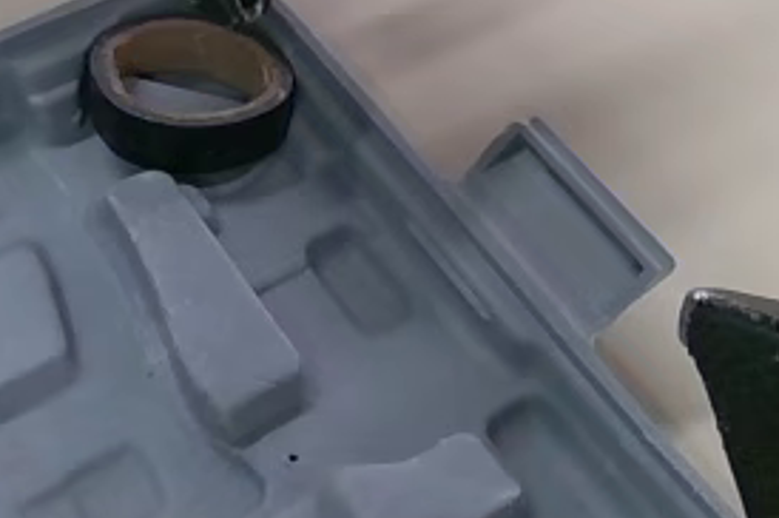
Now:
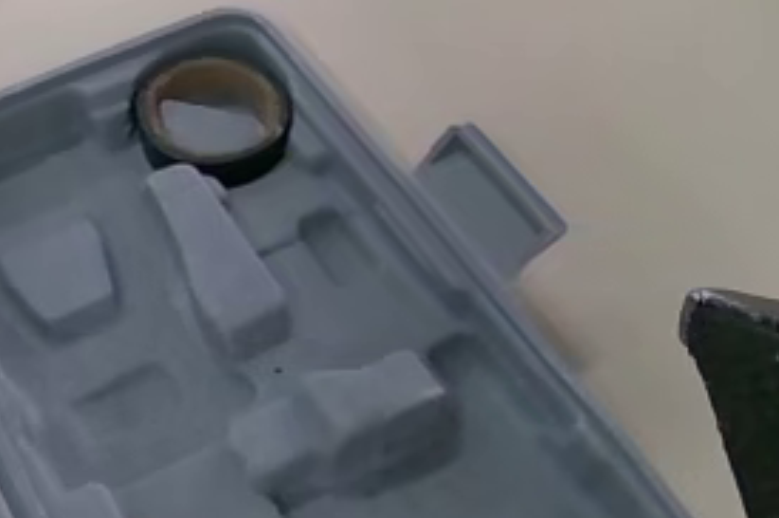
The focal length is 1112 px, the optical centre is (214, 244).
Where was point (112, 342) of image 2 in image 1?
[67, 419]
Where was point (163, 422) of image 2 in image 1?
out of view
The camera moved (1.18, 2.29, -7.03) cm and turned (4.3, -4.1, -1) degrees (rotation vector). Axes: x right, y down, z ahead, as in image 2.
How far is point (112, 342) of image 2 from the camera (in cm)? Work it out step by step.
In image 1: (67, 419)
Lens distortion: small
Corrected for the turn = (67, 419) rotated by (-4.3, 4.1, 1) degrees = (142, 502)
Shift in y = 502 − 342 = 160 px
Pixels from centre = 502 − 244 = 258 px
Depth = (focal length × move down − pixels from centre × move ahead) ÷ shift = (1112 × 2.29 − 258 × (-7.03)) ÷ 160 = (2546.48 − (-1813.74)) ÷ 160 = 4360.22 ÷ 160 = 27.3 cm
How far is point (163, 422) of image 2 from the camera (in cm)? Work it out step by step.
In image 1: out of view, so can't triangulate
Depth ≈ 25.8 cm
